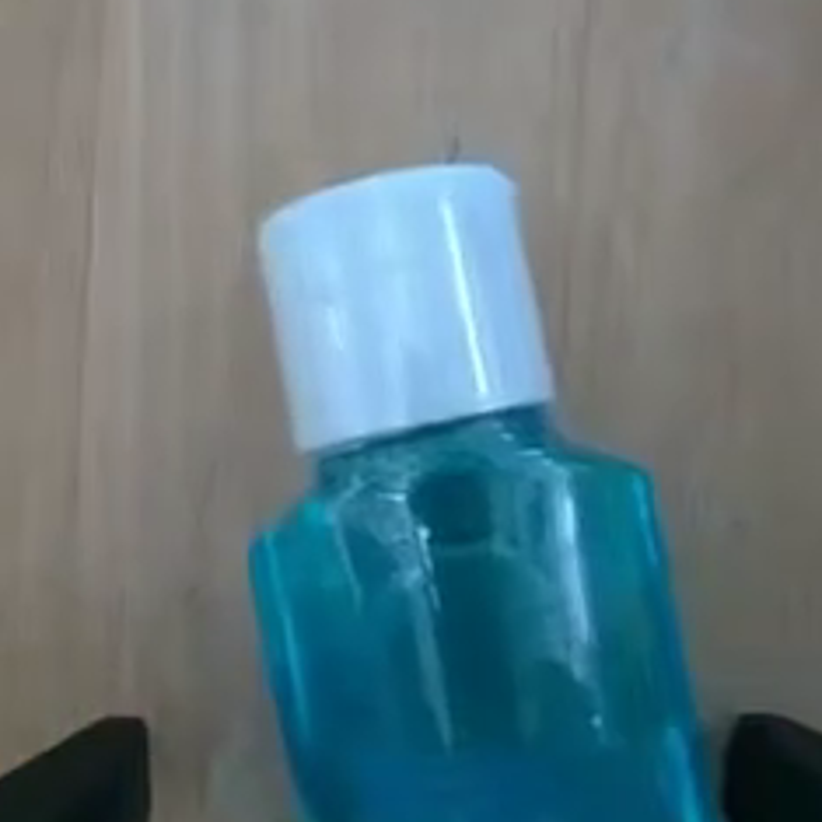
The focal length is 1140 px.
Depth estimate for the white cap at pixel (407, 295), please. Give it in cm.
9.4 centimetres.
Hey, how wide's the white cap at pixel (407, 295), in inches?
0.9 inches.
